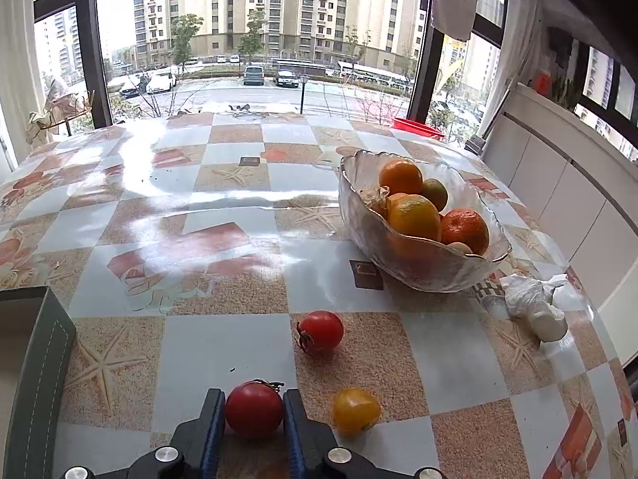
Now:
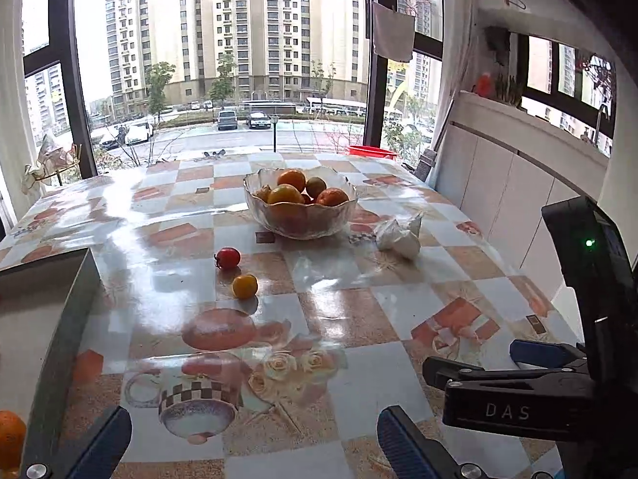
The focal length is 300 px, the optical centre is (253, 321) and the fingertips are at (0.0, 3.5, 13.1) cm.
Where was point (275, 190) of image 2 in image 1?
[403, 204]
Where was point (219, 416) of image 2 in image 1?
out of view
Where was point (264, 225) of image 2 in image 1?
[369, 255]
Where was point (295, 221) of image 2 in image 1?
[427, 266]
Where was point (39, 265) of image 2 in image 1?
out of view
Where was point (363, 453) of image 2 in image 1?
out of view
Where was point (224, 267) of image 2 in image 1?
[314, 350]
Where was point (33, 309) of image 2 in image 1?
out of view
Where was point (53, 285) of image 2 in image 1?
[8, 332]
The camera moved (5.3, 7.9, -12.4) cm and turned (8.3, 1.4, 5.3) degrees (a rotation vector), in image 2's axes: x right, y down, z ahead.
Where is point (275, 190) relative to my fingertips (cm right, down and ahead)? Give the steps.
In image 1: (403, 204)
Lens distortion: too large to triangulate
Depth by eye ≈ 27.3 cm
Right of the camera ≈ 2.1 cm
Down from the camera ≈ -12.9 cm
From the fingertips = (right, down, depth) - fingertips = (2.1, -12.9, 27.3) - (0.0, 3.5, 13.1) = (2.1, -16.4, 14.2) cm
Is that point where the fingertips would close? no
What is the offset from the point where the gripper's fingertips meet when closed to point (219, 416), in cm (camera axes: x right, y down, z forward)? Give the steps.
In image 1: out of view, so can't triangulate
Depth by eye ≈ 16.8 cm
Right of the camera ≈ -2.0 cm
Down from the camera ≈ 5.5 cm
From the fingertips = (right, down, depth) - fingertips = (-2.0, 5.5, 16.8) - (0.0, 3.5, 13.1) = (-2.0, 2.0, 3.7) cm
Is that point where the fingertips would close? no
